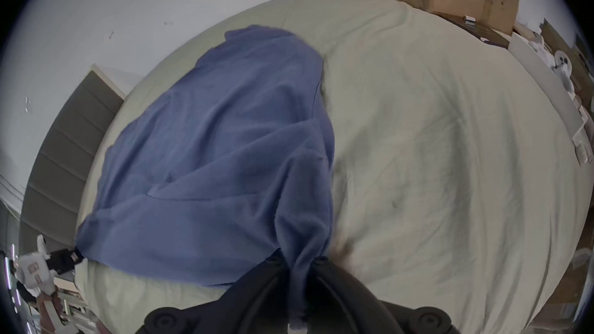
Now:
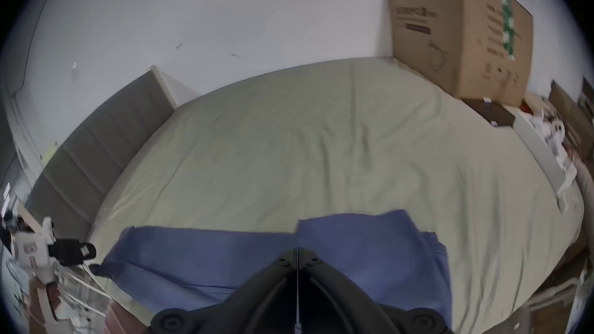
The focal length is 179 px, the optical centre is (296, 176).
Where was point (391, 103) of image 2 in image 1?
[333, 19]
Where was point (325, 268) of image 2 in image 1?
on the gripper
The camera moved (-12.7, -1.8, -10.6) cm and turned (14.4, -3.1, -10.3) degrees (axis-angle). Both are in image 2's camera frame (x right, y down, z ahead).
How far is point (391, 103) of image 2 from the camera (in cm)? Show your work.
Same point in image 1: (333, 19)
Lens distortion: too large to triangulate
Estimated depth ≈ 43.5 cm
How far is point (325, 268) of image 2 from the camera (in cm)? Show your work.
Same point in image 1: it moves with the camera, so can't triangulate
Estimated depth ≈ 8.0 cm
